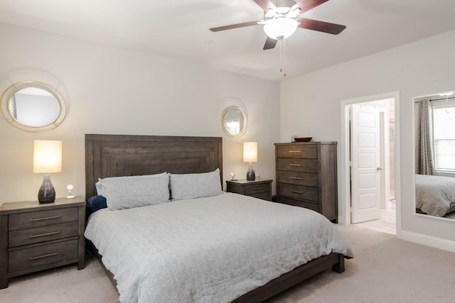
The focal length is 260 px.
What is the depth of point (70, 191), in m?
3.004
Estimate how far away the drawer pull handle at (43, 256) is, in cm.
258.0
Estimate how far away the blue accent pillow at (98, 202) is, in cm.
295.9
